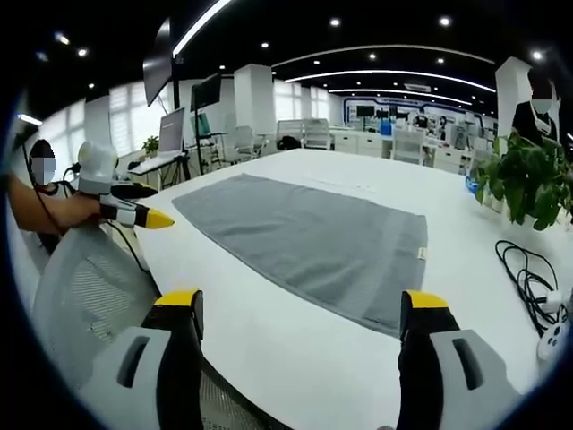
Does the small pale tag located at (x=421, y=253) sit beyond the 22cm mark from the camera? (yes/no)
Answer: Yes
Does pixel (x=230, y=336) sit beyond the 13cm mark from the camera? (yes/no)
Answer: Yes
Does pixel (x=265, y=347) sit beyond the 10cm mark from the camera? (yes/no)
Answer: Yes
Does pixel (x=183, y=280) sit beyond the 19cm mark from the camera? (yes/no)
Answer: Yes
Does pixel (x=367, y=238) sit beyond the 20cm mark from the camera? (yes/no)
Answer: Yes
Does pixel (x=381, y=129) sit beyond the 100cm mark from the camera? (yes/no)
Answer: Yes
